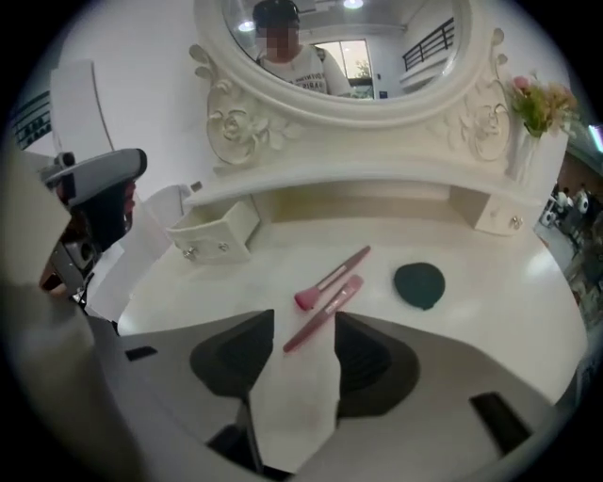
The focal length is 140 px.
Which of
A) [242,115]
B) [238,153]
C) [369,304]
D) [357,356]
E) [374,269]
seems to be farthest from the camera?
[238,153]

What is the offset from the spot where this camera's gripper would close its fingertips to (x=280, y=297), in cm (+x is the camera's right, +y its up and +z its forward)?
(-1.9, -1.1, 5.1)

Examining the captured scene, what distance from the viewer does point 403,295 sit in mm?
124

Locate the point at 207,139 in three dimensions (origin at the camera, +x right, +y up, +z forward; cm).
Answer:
(-25.0, 27.1, 28.5)

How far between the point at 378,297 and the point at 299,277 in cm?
9.4

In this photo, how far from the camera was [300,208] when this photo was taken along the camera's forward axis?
0.295 m

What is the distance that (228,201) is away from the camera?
234mm

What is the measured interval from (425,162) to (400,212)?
97 mm

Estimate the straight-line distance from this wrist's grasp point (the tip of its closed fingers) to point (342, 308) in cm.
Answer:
5.8

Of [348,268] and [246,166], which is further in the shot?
[246,166]

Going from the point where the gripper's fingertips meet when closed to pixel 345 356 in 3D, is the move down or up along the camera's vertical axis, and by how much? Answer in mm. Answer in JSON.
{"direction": "down", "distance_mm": 23}

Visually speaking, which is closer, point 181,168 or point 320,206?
point 320,206

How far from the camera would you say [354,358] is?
2.67 inches

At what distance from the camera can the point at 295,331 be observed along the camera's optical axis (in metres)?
0.127

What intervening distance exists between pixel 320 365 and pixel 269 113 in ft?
1.216

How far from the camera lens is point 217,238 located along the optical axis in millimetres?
173

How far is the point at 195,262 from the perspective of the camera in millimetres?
232

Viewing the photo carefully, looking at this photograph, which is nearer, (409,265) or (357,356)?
(357,356)

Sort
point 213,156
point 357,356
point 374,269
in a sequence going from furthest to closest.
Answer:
1. point 213,156
2. point 374,269
3. point 357,356

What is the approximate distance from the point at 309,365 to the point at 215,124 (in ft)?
1.404

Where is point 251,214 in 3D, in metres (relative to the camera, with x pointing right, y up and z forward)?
(-0.088, 0.048, 0.233)

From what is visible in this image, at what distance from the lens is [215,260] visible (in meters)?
0.204

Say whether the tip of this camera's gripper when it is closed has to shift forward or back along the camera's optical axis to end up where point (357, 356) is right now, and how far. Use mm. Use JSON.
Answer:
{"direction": "back", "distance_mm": 41}

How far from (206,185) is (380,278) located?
38.8 centimetres

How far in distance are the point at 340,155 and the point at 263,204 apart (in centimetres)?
17.2

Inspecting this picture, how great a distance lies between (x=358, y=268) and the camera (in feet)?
0.544

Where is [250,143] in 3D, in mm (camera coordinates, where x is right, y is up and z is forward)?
(-107, 202, 246)
